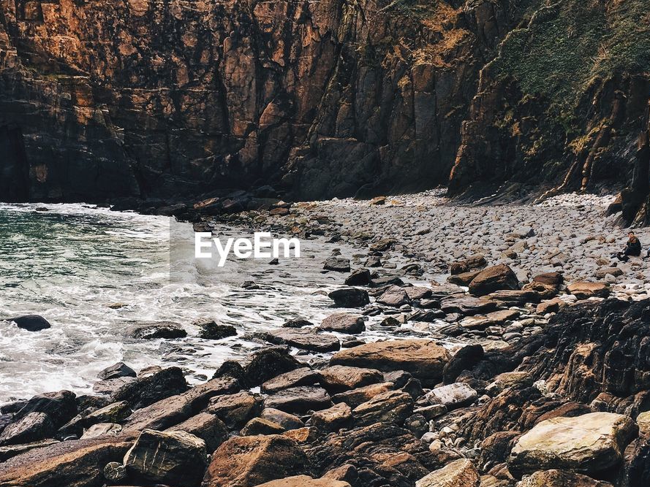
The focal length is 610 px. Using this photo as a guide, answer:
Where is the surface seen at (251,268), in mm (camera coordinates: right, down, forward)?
(-2696, 918, 22360)

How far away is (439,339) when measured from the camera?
12.8 meters

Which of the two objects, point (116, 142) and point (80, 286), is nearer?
point (80, 286)

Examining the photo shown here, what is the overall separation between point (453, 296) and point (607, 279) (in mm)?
4287

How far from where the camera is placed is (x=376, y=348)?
1111 cm

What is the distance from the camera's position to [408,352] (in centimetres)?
1083

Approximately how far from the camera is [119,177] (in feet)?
167

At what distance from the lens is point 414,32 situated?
45.0 metres

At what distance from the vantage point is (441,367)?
10321 mm

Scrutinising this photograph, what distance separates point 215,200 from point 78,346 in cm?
3449

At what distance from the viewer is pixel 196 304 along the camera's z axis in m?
16.6

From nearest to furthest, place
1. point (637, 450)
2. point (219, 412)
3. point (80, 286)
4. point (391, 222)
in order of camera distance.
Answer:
point (637, 450)
point (219, 412)
point (80, 286)
point (391, 222)

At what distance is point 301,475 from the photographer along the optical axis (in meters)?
6.13

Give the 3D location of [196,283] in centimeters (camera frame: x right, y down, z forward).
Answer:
(-411, 128, 1934)

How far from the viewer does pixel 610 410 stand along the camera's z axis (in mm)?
6950

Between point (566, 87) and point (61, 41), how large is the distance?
39.8 meters

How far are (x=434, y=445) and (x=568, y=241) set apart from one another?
16.2 meters

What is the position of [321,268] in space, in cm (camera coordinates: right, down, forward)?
(-14, 91, 2219)

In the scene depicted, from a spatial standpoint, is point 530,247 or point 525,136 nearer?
point 530,247

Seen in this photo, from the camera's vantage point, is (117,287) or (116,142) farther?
(116,142)

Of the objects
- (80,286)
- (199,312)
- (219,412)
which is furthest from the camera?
(80,286)

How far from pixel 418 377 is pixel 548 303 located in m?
5.64

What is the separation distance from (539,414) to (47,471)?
5.55 metres
